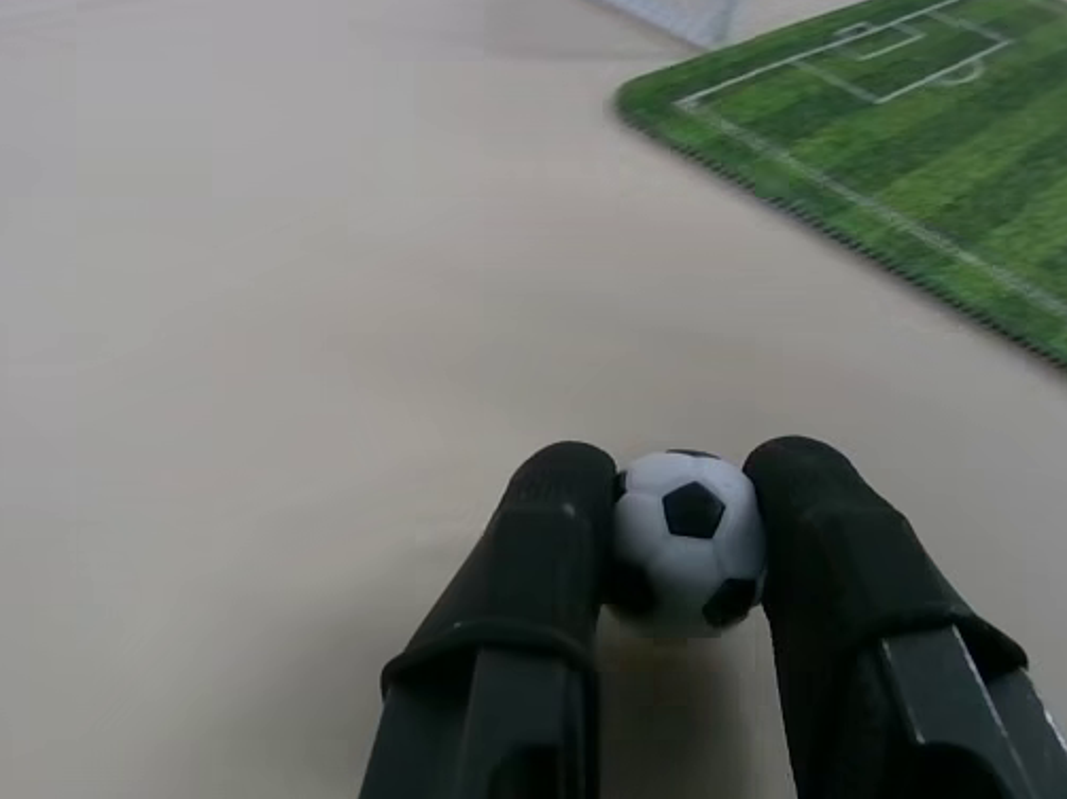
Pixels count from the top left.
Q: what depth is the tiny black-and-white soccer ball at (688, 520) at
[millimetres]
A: Estimated at 87 mm.
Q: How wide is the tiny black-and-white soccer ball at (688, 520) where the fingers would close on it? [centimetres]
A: I'd put it at 1.6 cm.
